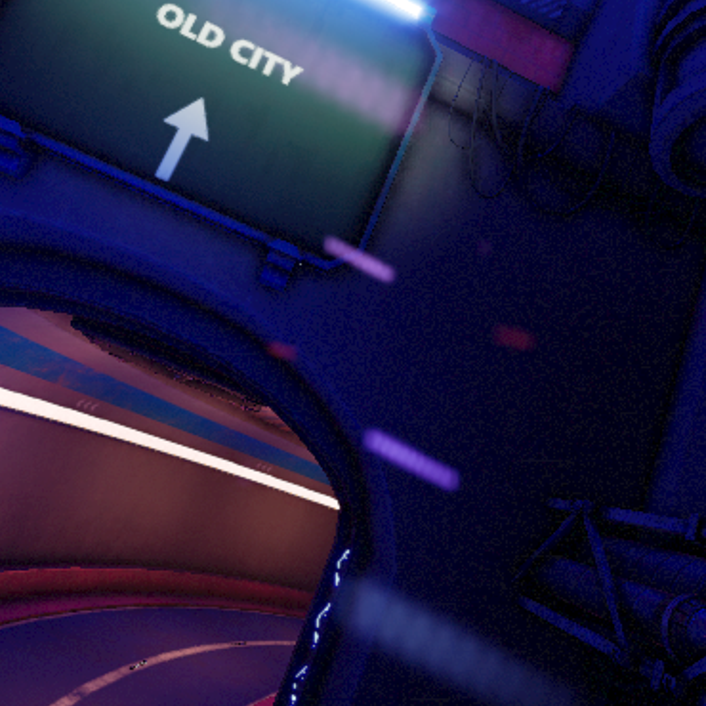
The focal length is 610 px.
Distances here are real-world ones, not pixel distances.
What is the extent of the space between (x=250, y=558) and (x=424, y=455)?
3502cm

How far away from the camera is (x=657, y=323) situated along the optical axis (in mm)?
13210

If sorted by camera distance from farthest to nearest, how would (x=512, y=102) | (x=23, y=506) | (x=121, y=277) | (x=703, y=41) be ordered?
(x=23, y=506) > (x=121, y=277) > (x=512, y=102) > (x=703, y=41)

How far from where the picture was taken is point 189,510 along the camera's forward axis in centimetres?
3844

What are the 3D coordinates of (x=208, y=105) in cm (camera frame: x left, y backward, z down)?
(265, -1141, -458)

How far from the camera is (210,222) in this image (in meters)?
11.3

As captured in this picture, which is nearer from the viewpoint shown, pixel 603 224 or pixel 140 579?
pixel 603 224

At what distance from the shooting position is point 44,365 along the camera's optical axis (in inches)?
939

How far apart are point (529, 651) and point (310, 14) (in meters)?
13.1

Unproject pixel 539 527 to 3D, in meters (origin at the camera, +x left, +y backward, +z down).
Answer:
(-3.72, -12.03, 3.47)

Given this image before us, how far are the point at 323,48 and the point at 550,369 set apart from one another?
792cm

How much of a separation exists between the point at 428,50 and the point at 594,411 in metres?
8.24

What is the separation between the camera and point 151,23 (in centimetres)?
1144

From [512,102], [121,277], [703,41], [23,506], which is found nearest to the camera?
[703,41]

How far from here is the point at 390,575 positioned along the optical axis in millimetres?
11603

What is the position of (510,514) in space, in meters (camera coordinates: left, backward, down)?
(-3.13, -11.97, 3.18)

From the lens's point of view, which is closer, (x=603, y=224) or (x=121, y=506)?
(x=603, y=224)

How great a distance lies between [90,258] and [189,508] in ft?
92.6

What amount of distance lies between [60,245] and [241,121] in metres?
4.54

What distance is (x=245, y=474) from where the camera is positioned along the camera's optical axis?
139 ft

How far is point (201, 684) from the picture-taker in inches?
1029

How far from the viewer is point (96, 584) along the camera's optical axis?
3250 cm

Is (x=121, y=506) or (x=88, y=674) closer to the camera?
(x=88, y=674)
